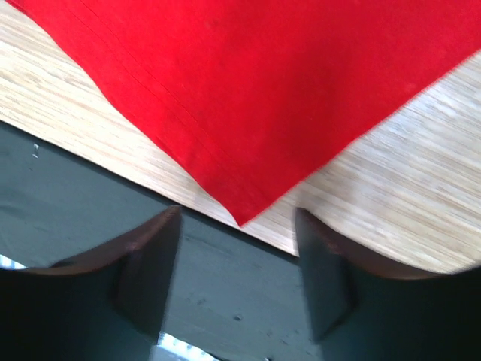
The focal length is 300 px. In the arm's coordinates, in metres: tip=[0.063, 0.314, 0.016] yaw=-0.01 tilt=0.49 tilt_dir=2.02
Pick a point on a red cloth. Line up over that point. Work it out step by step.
Red cloth: at (252, 90)
Going straight down, the gripper lands at: (239, 207)
Offset right in the image: about 0.006 m
Offset up in the image: about 0.061 m
Image right, in the arm's axes = (cos(yaw), sin(yaw)) = (cos(-0.01), sin(-0.01)) = (1.000, -0.010)
Image up, in the arm's axes = (-sin(yaw), cos(yaw)) = (0.010, 1.000)
Move = offset right * image right + offset up * image up = 0.006 * (1.000, -0.010) + 0.061 * (0.010, 1.000) = (0.007, 0.061) m
New position = tip + move = (0.063, 0.314) + (0.007, 0.061) = (0.070, 0.375) m
Distance to move = sqrt(0.007^2 + 0.061^2) = 0.061 m
Already lined up (within 0.02 m)? 0.061 >= 0.02, so no
